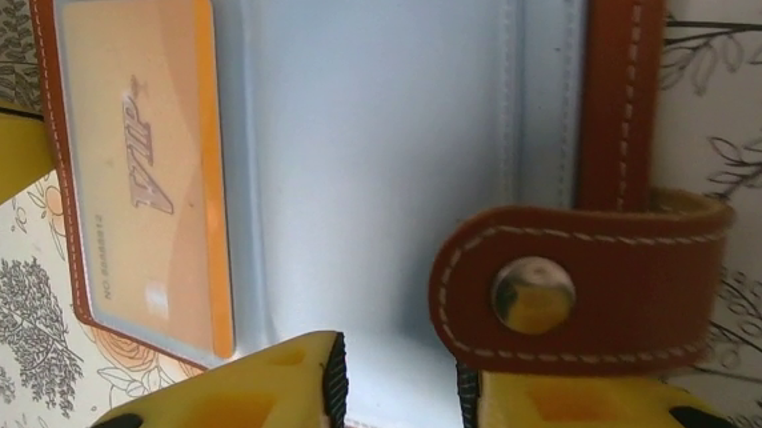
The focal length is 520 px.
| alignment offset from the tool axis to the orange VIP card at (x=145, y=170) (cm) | 6.2 to the left and 1.4 up |
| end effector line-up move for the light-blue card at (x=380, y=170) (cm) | 0.4 to the left and 2.9 up |
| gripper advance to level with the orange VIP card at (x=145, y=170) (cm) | 4.5 |
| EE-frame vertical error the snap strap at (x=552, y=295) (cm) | 3.1 up |
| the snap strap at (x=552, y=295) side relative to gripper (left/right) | right |
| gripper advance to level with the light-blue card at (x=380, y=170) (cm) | 1.5 |
